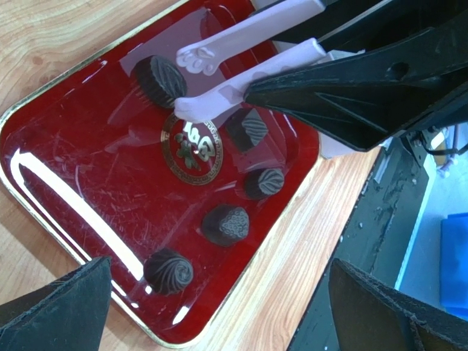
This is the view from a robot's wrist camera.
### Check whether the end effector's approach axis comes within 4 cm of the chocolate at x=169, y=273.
No.

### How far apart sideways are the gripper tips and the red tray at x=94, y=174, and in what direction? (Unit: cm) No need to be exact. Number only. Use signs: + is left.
7

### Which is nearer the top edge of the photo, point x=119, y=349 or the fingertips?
The fingertips.

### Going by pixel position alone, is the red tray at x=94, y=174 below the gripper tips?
No.

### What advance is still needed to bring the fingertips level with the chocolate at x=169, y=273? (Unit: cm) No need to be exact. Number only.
5

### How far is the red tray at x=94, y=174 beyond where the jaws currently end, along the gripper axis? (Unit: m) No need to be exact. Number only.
0.09

